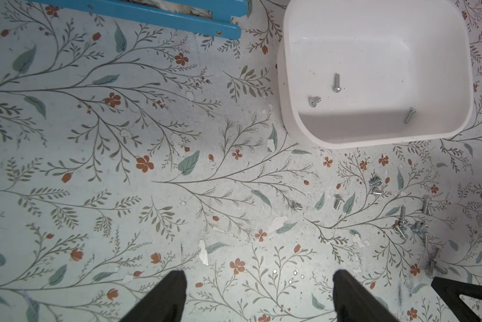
(1) In the camera on the hand, the screw seen at <337, 89> is how much up or down from the gripper center line?
A: down: 2.5 inches
B: up: 2.5 inches
Solution: B
(2) What is the remaining forward travel for the fingers to reach the screw seen at <337, 89>?
A: 8.8 inches
B: 6.1 inches
C: 4.2 inches
Solution: A
(3) Estimate the left/right move needed to align the gripper with the screw seen at <337, 89>.
A: right: 4.0 inches
B: left: 4.0 inches
Solution: A
